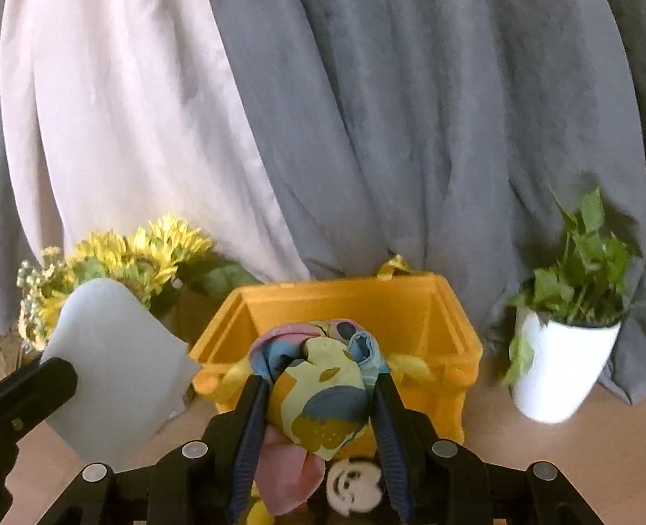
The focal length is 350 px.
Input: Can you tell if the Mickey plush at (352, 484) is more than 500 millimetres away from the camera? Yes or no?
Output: No
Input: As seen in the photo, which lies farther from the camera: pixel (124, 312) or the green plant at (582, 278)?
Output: The green plant at (582, 278)
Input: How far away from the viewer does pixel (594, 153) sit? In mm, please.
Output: Approximately 305 millimetres
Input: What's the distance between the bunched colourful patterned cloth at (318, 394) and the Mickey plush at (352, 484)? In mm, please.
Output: Approximately 234 millimetres
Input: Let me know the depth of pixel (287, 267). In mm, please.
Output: Approximately 518 millimetres
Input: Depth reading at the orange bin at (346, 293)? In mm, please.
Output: Approximately 457 millimetres
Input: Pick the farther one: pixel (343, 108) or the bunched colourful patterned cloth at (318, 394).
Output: Pixel (343, 108)
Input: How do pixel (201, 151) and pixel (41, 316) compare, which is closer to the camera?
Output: Pixel (41, 316)
